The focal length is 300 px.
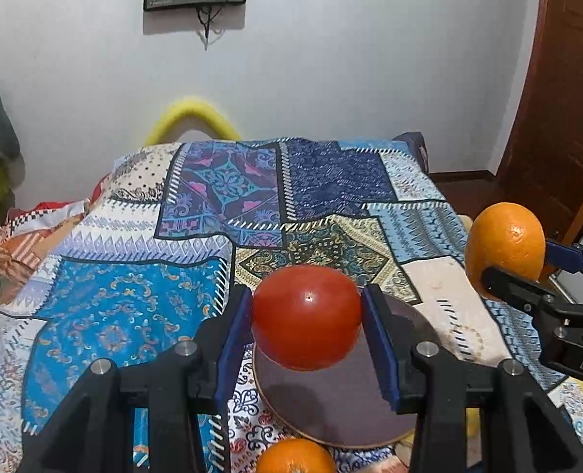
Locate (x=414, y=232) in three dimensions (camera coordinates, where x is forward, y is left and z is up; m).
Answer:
(0.467, -0.204, 0.004)

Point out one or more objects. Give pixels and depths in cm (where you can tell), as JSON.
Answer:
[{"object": "wooden door", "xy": [569, 98]}, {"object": "red tomato", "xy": [306, 317], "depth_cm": 10.1}, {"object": "quilt", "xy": [124, 311], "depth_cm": 27.9}, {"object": "grey-purple plate", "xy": [346, 407], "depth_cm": 23.5}]

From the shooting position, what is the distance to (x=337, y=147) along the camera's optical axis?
588mm

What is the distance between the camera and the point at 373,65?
118.6cm

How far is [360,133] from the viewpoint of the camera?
142.0cm

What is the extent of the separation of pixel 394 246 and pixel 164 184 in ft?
1.227

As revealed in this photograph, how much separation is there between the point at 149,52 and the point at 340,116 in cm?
91.5

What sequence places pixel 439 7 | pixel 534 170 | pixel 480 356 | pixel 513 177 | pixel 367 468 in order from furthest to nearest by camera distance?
pixel 513 177 > pixel 534 170 > pixel 439 7 > pixel 480 356 > pixel 367 468

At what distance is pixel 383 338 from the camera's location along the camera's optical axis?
8.4 cm

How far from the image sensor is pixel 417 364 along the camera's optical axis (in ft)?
0.233

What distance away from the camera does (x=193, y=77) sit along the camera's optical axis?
3.361 feet

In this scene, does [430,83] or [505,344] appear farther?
[430,83]

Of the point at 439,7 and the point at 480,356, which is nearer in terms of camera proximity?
the point at 480,356

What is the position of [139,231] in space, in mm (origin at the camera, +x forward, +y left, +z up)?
(386, 217, 4)

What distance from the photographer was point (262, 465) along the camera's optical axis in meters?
0.172

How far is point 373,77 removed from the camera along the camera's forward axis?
1230 mm

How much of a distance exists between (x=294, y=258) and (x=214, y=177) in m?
0.199

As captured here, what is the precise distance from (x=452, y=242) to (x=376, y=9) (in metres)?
1.160
